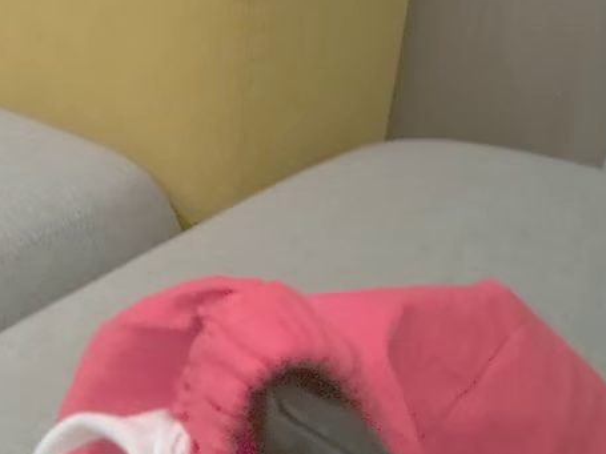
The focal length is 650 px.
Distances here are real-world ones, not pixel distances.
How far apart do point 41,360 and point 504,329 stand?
21.2cm

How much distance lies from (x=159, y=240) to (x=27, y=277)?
15.7 centimetres

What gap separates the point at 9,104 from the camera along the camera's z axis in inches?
30.21

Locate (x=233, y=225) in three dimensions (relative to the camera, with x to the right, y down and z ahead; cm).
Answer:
(-4.8, -0.1, 46.5)

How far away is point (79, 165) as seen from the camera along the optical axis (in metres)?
0.580

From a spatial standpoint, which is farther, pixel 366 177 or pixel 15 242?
pixel 366 177

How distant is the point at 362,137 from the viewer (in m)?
0.787

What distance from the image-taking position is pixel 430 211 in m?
0.472

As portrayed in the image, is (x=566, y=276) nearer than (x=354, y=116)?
Yes

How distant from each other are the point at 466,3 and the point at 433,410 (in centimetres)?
67.1

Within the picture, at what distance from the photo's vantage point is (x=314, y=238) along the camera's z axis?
0.431m

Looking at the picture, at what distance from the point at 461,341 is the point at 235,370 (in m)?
0.131

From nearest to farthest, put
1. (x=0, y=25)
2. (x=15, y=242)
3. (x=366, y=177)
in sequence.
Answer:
(x=15, y=242) → (x=366, y=177) → (x=0, y=25)

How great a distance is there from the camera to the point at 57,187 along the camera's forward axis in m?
0.539

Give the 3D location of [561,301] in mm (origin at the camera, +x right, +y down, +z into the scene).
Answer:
(129, 40, 383)

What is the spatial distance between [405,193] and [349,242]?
92 mm

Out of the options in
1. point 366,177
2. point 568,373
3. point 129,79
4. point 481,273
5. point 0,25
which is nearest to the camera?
point 568,373

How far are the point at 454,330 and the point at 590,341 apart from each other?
0.173 meters

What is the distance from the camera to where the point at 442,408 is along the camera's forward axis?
19.7cm

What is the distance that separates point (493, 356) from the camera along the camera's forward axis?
0.697 ft

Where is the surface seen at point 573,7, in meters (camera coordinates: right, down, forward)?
(0.255, -0.214, 0.744)

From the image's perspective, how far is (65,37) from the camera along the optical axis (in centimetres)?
67.2
